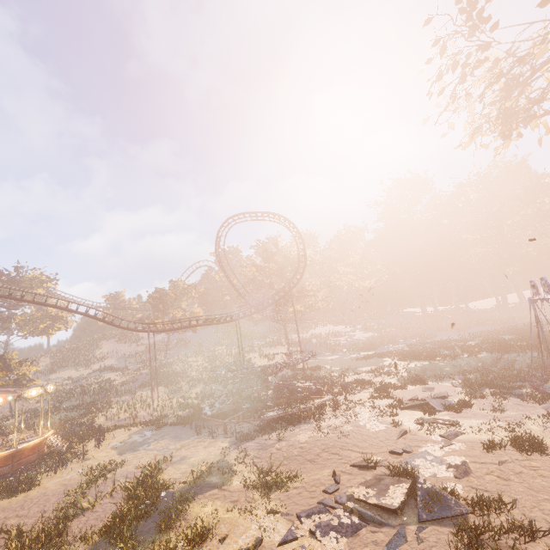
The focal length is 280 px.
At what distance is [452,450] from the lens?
12.9 meters

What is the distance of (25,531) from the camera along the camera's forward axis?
11289 mm

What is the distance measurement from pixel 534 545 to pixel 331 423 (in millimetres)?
11233

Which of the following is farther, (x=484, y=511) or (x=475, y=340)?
(x=475, y=340)

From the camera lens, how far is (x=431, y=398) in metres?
19.8

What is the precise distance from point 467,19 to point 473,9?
536mm

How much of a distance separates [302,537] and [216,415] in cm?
1819

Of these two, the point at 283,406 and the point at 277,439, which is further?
the point at 283,406

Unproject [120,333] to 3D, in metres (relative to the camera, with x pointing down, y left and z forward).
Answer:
(15.71, 41.79, 74.50)

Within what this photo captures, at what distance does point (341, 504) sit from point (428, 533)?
2989mm

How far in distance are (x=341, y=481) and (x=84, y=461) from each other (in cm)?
1739

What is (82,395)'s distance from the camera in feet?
116

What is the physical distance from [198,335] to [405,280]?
2344 inches

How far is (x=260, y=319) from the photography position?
48844 millimetres

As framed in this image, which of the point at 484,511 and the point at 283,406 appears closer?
the point at 484,511

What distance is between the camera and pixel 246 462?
14.5 meters

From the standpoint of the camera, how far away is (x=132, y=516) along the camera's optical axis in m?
11.0

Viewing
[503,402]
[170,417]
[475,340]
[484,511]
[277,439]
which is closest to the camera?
[484,511]

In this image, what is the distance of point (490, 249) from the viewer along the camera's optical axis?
7012 cm

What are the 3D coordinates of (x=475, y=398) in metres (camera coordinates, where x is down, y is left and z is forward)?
(8.52, -13.86, 19.00)

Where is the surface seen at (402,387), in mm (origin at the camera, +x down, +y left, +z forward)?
(9756, -11101, 23922)

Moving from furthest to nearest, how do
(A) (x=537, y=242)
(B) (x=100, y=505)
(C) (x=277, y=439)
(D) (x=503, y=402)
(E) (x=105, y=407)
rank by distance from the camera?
1. (A) (x=537, y=242)
2. (E) (x=105, y=407)
3. (D) (x=503, y=402)
4. (C) (x=277, y=439)
5. (B) (x=100, y=505)

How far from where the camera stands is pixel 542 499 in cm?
901
